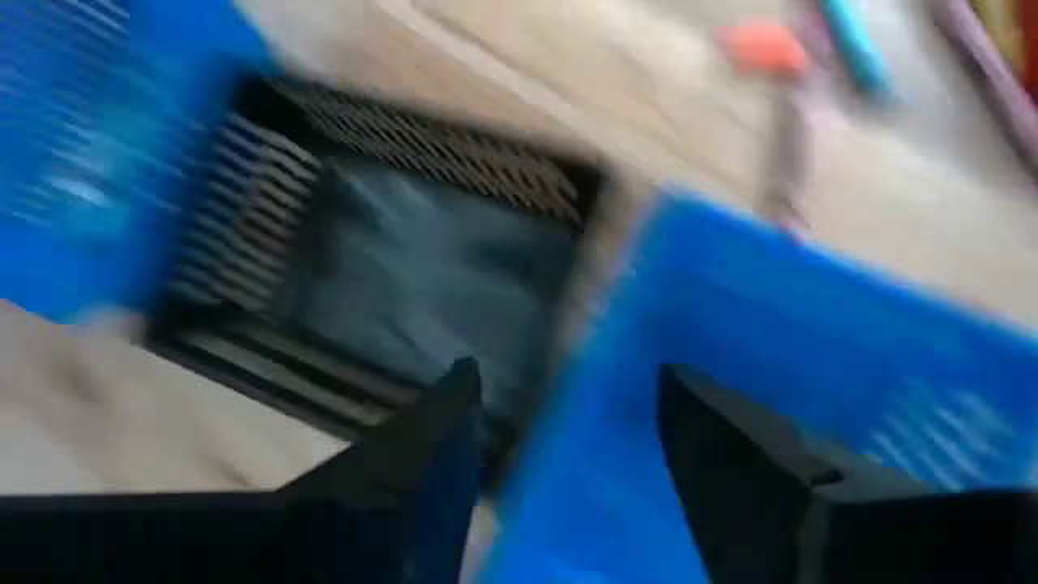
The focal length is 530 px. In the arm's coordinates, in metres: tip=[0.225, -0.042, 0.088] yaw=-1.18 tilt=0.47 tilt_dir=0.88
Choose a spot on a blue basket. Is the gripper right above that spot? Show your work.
Blue basket: at (899, 375)
Going straight down, the gripper lands at: (616, 351)
Offset right in the image ≈ 0.101 m
Offset up in the image ≈ -0.006 m
Image right, in the arm's axes = (cos(yaw), sin(yaw)) = (cos(-1.18), sin(-1.18)) = (0.381, -0.925)
Image up, in the arm's axes = (-sin(yaw), cos(yaw)) = (0.925, 0.381)
Move = offset right × image right + offset up × image up = 0.101 × (0.381, -0.925) + (-0.006) × (0.925, 0.381) = (0.033, -0.096) m
New position = tip + move = (0.225, -0.042) + (0.033, -0.096) = (0.258, -0.138) m
Length of the move = √(0.033² + (-0.096)²) = 0.102 m
Lined up (within 0.02 m)? 0.102 ≥ 0.02, so no
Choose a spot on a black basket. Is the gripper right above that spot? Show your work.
Black basket: at (312, 138)
Going straight down, the gripper lands at: (616, 351)
Offset right in the image ≈ -0.138 m
Offset up in the image ≈ 0.096 m
Image right, in the arm's axes = (cos(yaw), sin(yaw)) = (cos(-1.18), sin(-1.18)) = (0.381, -0.925)
Image up, in the arm's axes = (-sin(yaw), cos(yaw)) = (0.925, 0.381)
Move = offset right × image right + offset up × image up = -0.138 × (0.381, -0.925) + 0.096 × (0.925, 0.381) = (0.036, 0.164) m
New position = tip + move = (0.225, -0.042) + (0.036, 0.164) = (0.261, 0.122) m
Length of the move = √(0.036² + 0.164²) = 0.168 m
Lined up (within 0.02 m)? 0.168 ≥ 0.02, so no
